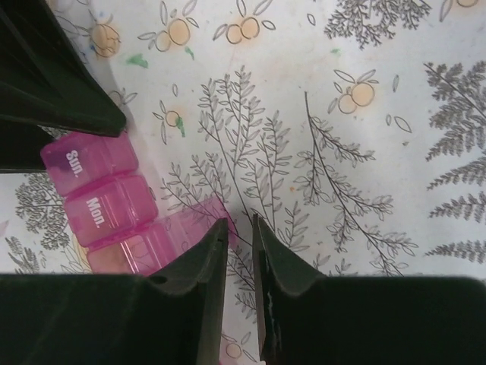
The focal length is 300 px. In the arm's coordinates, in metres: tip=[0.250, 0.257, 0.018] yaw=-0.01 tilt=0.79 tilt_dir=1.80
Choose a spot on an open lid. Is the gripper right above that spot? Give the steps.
Open lid: at (199, 215)
Spot straight below the gripper: (243, 221)
Offset right in the image ≈ -0.024 m
Offset up in the image ≈ 0.002 m
Image right, in the arm's axes = (cos(yaw), sin(yaw)) = (cos(-0.01), sin(-0.01)) = (1.000, -0.010)
Image up, in the arm's axes = (-sin(yaw), cos(yaw)) = (0.010, 1.000)
Move = offset right × image right + offset up × image up = -0.024 × (1.000, -0.010) + 0.002 × (0.010, 1.000) = (-0.024, 0.002) m
Target = tip + move = (0.250, 0.257) + (-0.024, 0.002) = (0.226, 0.259) m
Length of the move = √((-0.024)² + 0.002²) = 0.024 m
Lined up (within 0.02 m)? 0.024 ≥ 0.02, so no
